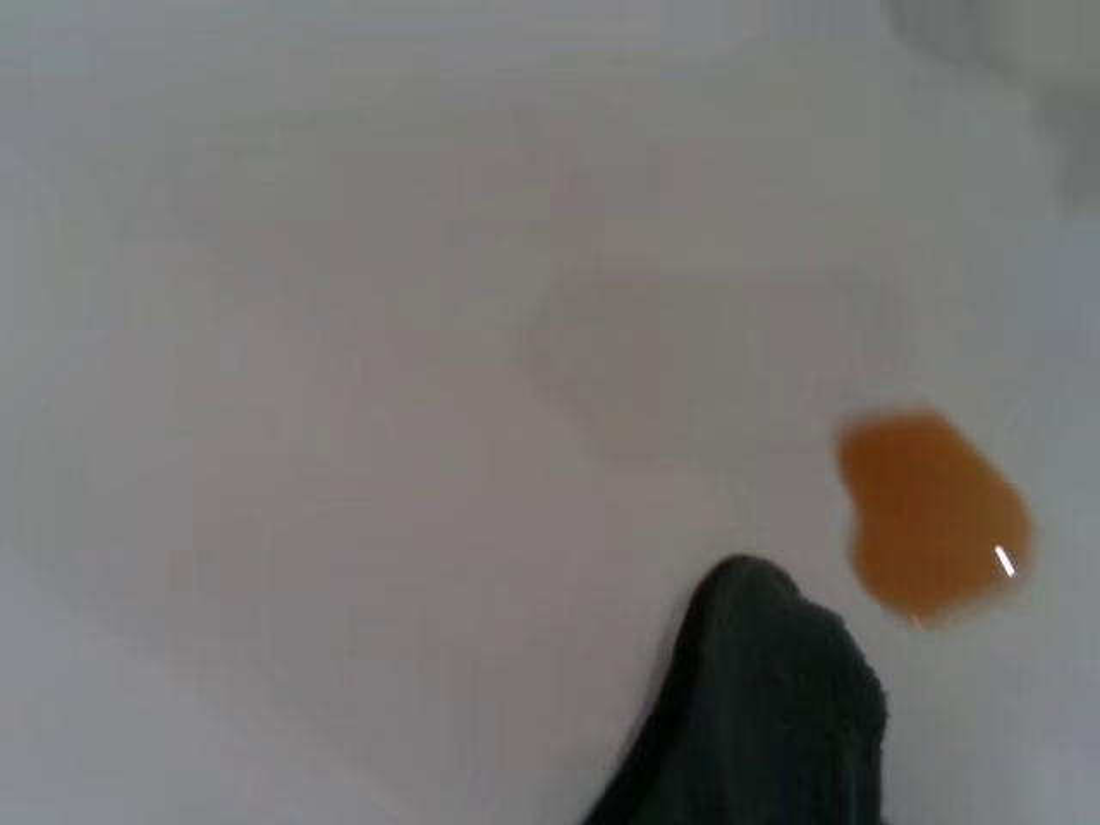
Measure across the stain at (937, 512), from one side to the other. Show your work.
Physical size ≈ 4.3 cm
Edges: (855, 524), (1023, 501)
Size in pixels = √((1023 - 855)² + (524 - 501)²) = 170 px
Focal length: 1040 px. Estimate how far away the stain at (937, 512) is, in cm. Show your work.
Depth = focal length · physical size / size in pixels = 1040 · 4.3 / 170 = 26.3 cm
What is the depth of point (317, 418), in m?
0.282
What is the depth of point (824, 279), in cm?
30.7
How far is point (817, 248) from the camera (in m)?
0.314
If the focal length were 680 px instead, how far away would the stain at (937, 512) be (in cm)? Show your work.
Depth = focal length · physical size / size in pixels = 680 · 4.3 / 170 = 17.2 cm
